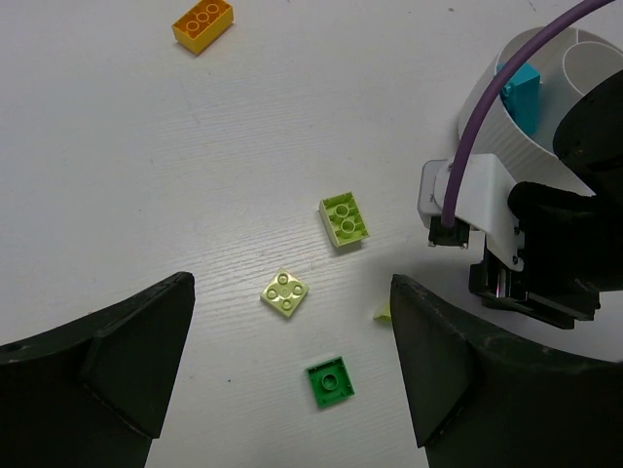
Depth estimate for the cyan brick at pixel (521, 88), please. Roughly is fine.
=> 30 centimeters or so.
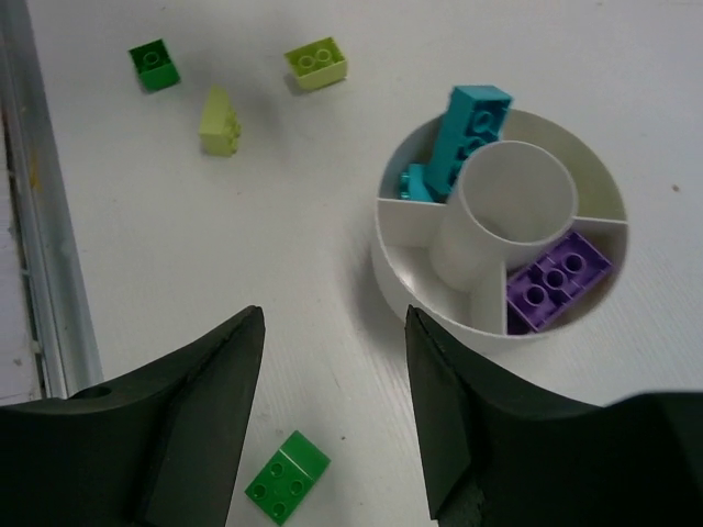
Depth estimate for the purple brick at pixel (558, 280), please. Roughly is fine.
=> 25 centimeters or so.
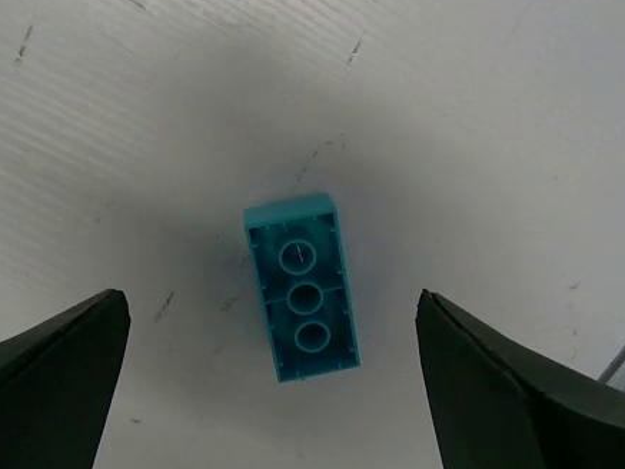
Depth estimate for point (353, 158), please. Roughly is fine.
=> 21 centimeters or so.
